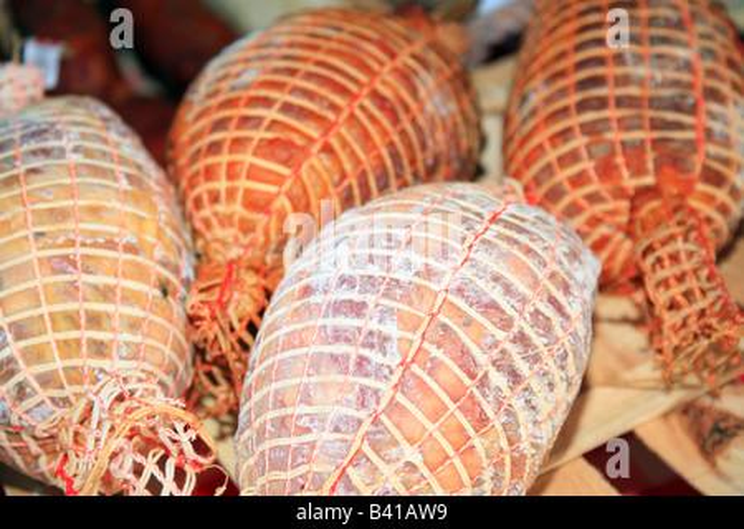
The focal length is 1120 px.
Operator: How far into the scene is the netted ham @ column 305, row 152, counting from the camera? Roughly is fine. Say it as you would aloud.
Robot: six hundred three millimetres
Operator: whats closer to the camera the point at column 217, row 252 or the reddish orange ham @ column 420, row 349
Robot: the reddish orange ham @ column 420, row 349
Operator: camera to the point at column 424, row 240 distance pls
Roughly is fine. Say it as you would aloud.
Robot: five hundred thirty-five millimetres
